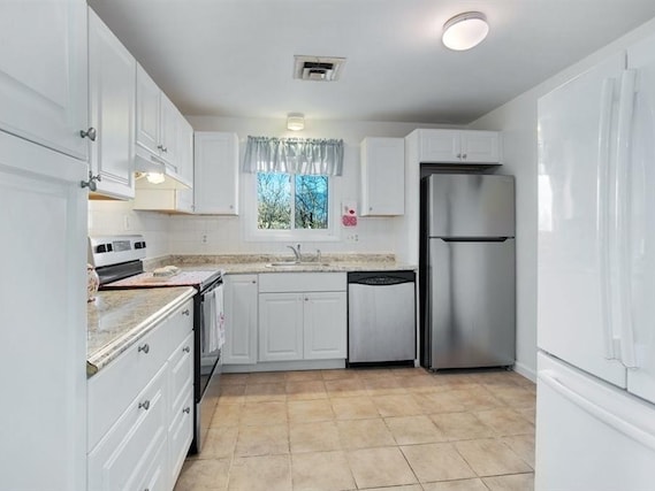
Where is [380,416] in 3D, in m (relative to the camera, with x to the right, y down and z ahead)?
(0.35, 1.15, 2.33)

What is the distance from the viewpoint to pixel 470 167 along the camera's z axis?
3522mm

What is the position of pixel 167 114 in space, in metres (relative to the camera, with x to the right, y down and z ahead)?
(-1.09, -0.89, 2.30)

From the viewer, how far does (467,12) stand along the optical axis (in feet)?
6.25

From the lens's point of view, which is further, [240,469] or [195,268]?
[195,268]

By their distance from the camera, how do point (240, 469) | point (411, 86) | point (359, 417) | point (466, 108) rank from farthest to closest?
point (466, 108)
point (411, 86)
point (359, 417)
point (240, 469)

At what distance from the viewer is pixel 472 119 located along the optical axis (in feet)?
12.2

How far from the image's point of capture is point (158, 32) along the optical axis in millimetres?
2013

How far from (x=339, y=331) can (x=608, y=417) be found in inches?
87.3

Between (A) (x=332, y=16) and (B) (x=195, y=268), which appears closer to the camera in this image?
(A) (x=332, y=16)

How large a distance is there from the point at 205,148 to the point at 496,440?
3.19 meters

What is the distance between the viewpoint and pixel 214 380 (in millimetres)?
2377

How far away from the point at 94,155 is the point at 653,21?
301cm

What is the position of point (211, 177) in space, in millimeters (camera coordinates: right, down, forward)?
(-1111, -645, 3227)

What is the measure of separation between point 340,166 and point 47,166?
314cm

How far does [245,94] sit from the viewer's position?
116 inches

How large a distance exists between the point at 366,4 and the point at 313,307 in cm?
226

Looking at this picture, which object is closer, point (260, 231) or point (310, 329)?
point (310, 329)

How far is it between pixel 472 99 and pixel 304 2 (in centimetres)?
198

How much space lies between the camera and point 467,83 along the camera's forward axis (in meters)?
2.84

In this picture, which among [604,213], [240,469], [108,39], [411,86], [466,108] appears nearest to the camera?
[604,213]

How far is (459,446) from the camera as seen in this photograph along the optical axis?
2.02 meters

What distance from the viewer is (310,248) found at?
3710 mm
